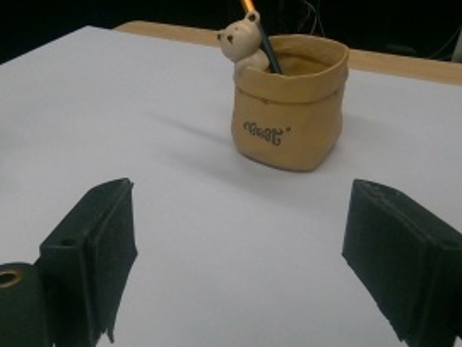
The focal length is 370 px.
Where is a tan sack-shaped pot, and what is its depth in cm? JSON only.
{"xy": [288, 103], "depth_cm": 24.1}
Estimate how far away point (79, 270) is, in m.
0.069
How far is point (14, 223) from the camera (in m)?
0.281
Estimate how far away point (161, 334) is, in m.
0.197
